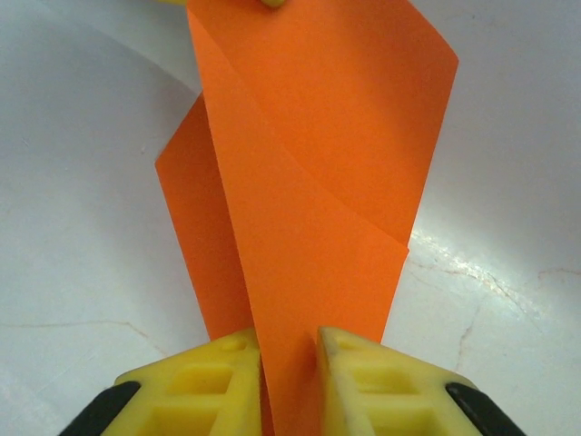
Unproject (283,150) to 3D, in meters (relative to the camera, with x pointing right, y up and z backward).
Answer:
(-0.002, 0.024, -0.125)

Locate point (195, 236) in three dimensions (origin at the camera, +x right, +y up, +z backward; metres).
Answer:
(-0.032, -0.006, -0.122)

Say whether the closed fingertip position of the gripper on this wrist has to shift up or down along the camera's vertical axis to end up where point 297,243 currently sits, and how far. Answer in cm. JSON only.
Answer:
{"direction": "up", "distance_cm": 2.6}

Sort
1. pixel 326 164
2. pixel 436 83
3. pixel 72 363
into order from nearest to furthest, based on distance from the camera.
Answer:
1. pixel 72 363
2. pixel 326 164
3. pixel 436 83

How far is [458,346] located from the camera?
0.114 meters

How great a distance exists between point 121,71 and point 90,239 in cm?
7.5

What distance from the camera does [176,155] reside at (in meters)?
0.136

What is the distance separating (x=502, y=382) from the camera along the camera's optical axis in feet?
0.363

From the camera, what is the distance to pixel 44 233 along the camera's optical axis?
123 mm

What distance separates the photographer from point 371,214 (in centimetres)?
12.7

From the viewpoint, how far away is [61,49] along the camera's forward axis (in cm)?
15.4

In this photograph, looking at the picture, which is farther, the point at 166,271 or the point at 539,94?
the point at 539,94

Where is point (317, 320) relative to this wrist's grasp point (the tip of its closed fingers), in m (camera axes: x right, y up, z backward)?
(0.007, 0.005, -0.005)

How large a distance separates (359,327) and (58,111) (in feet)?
0.464

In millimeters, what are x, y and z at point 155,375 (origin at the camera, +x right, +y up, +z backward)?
(-25, -30, -67)

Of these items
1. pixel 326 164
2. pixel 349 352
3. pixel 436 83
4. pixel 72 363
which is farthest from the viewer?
pixel 436 83

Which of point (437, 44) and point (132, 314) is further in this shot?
point (437, 44)

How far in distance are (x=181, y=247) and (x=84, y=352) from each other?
43 mm

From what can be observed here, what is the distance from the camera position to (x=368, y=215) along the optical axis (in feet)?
0.416

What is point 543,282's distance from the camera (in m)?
0.124

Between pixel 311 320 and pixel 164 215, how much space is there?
0.215 ft

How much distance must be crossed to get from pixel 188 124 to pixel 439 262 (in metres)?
0.108

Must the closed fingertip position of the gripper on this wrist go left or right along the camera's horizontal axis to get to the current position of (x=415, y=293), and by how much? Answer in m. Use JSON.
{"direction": "right", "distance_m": 0.041}

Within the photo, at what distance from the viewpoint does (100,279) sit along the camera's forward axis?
11.8cm

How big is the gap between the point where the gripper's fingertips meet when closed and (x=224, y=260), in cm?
3.8

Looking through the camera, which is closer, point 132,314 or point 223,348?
point 223,348

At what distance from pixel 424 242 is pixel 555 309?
0.048m
